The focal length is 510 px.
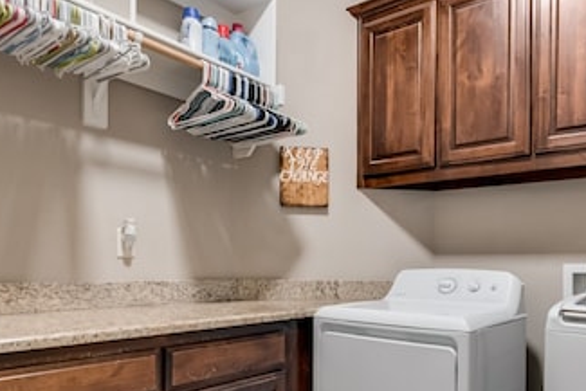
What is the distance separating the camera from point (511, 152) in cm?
203

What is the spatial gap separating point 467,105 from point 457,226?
68cm

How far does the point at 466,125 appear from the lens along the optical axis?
219 cm

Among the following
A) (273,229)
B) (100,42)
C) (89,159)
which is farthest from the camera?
(273,229)

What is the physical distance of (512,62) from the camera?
6.78 ft

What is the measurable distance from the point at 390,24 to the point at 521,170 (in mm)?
981

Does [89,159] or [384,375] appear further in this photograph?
[89,159]

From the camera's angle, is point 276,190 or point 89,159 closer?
point 89,159

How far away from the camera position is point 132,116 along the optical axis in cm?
215

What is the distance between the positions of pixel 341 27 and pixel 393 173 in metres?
0.81

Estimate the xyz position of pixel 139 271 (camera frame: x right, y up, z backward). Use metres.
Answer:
(-0.60, -0.31, -2.08)

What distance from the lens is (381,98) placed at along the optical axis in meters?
2.52

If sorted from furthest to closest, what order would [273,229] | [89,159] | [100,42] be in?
1. [273,229]
2. [89,159]
3. [100,42]

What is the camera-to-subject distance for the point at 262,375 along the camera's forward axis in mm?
1774

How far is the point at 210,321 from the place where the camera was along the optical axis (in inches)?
61.9

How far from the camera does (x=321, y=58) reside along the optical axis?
105 inches

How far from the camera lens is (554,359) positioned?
51.7 inches

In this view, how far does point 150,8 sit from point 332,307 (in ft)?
4.63

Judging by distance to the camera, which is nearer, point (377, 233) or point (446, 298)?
point (446, 298)

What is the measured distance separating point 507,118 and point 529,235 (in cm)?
60

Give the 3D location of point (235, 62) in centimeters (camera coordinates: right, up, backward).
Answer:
(-22, 53, -220)

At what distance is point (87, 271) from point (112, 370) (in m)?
0.65

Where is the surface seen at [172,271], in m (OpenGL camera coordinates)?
(-0.50, -0.33, -2.19)
